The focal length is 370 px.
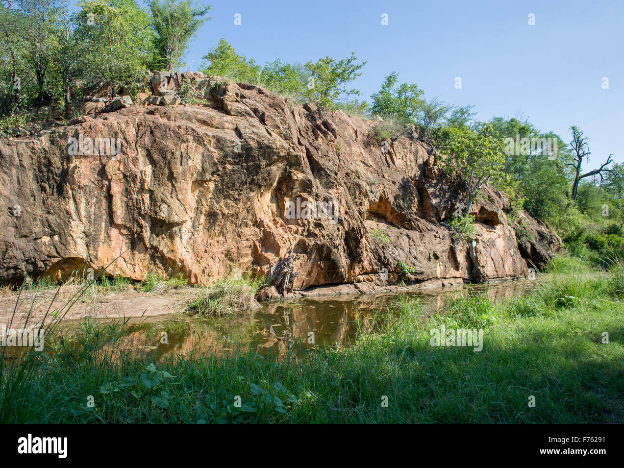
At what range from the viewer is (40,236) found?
9.23 meters

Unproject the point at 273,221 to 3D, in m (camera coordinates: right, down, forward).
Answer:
(-1.29, -0.41, 12.34)

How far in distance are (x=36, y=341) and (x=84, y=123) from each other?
8.59 meters

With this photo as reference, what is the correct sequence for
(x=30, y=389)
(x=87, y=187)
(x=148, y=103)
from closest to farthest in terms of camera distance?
(x=30, y=389) < (x=87, y=187) < (x=148, y=103)

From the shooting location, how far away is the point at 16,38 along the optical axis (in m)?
12.5

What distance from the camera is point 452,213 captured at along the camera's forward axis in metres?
18.0

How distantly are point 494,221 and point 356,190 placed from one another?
8.38 m

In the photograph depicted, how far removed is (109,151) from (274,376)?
28.3 ft

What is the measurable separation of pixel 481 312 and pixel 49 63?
1498 centimetres

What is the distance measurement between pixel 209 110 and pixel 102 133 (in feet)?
10.7

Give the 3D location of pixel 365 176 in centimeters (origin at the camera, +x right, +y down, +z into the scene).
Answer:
(229, -246, 1579)

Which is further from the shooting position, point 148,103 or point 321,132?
point 321,132

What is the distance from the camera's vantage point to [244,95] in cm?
1309

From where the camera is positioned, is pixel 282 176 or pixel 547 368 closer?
pixel 547 368

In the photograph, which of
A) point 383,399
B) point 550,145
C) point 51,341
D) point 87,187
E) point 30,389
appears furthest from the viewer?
point 550,145

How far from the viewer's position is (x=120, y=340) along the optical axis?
4.88 meters

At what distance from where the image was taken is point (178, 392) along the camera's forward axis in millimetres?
3456

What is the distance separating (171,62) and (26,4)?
526 cm

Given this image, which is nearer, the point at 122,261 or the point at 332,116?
the point at 122,261

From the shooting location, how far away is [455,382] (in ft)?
13.3

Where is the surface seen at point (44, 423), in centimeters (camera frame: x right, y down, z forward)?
(-195, 138, 270)

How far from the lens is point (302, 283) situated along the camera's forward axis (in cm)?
1234

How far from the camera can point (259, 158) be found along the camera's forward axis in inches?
451
